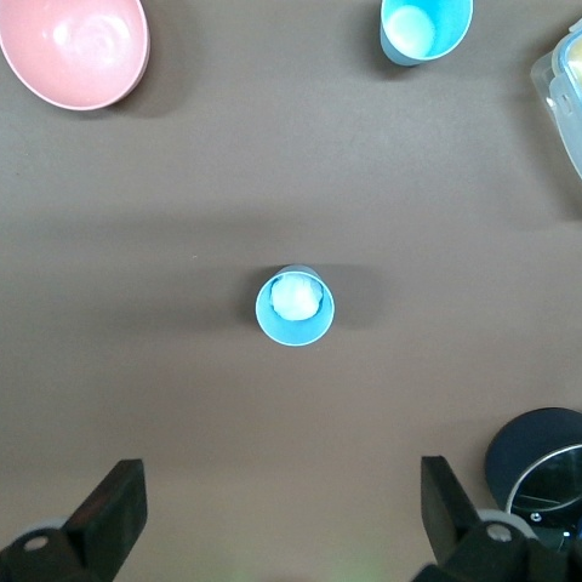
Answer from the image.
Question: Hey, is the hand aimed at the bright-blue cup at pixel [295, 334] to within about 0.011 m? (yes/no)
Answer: no

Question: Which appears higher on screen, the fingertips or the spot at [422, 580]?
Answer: the fingertips

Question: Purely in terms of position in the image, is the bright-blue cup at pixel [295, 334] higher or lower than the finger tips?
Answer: higher

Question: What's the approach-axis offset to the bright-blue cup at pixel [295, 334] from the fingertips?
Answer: ~0.340 m

